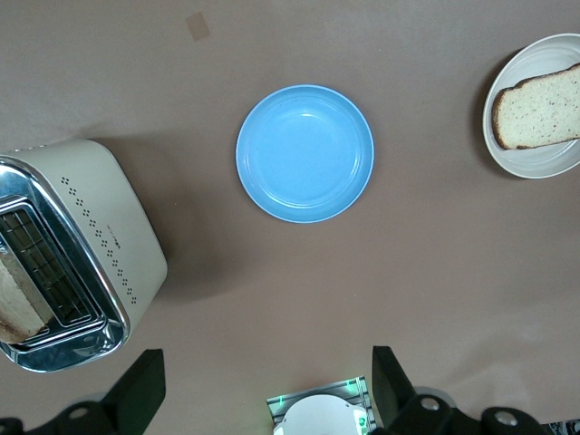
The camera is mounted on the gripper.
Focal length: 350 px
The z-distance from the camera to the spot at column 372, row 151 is 51 centimetres.
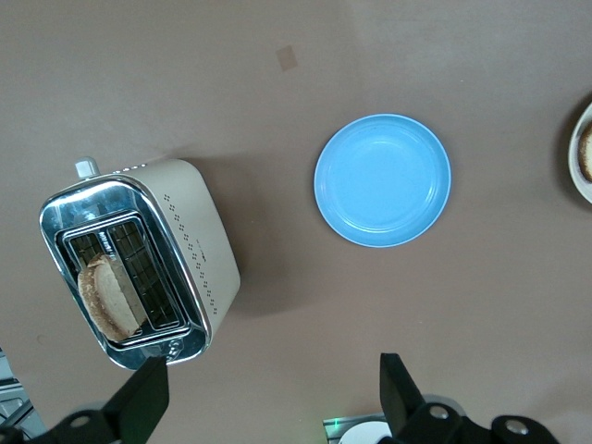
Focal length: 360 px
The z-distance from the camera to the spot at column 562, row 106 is 50 centimetres.
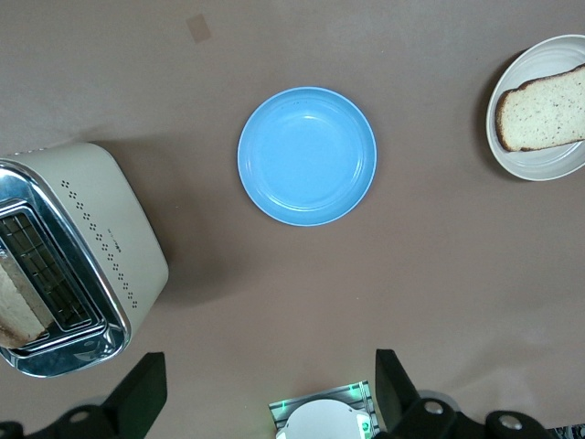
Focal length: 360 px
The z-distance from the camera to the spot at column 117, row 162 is 51 centimetres.
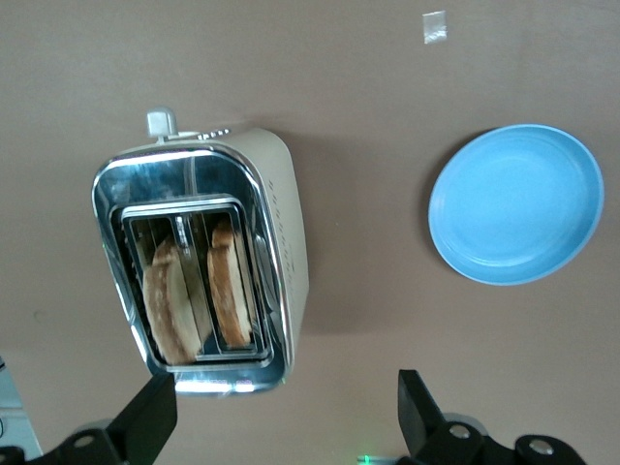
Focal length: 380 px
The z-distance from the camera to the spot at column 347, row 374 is 58 centimetres.
